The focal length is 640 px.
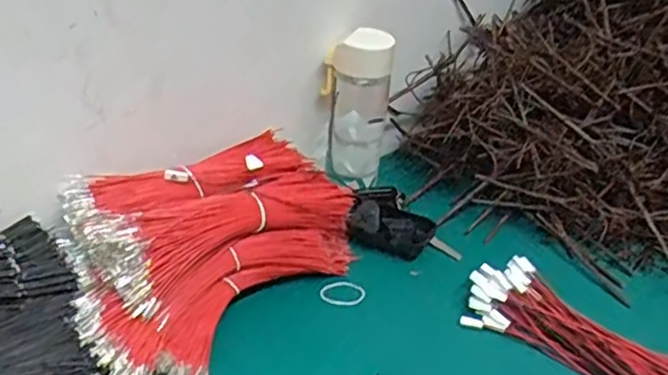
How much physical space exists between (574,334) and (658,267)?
0.173 meters

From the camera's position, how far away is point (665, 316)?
0.618 m

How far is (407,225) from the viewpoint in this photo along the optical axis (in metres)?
0.667

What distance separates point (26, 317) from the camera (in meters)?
0.473

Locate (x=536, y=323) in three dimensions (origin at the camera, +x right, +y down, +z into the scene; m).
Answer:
(0.177, 0.119, 0.565)

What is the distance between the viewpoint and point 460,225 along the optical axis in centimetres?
69.0

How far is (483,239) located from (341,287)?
17.2cm

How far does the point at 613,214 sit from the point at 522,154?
11.4 centimetres

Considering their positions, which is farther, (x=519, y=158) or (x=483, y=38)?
(x=483, y=38)

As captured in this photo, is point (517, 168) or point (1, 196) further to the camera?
point (517, 168)

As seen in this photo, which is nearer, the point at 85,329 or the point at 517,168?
the point at 85,329

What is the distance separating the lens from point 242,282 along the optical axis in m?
0.562

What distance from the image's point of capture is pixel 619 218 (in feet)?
2.213

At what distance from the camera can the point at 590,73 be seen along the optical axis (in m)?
0.717

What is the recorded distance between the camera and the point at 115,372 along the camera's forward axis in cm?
46.5

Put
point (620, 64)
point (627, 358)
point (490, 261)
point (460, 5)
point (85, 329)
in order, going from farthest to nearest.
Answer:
1. point (460, 5)
2. point (620, 64)
3. point (490, 261)
4. point (627, 358)
5. point (85, 329)

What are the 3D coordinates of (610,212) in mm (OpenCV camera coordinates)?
(289, 26, 673)

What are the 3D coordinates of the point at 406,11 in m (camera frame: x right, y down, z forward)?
(0.091, -0.221, 0.807)

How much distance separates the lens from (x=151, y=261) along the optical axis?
1.599 ft

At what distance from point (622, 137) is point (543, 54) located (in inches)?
5.16

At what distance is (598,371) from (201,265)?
13.38 inches

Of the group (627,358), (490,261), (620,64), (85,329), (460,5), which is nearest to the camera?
(85,329)

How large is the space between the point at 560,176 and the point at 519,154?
0.156 ft
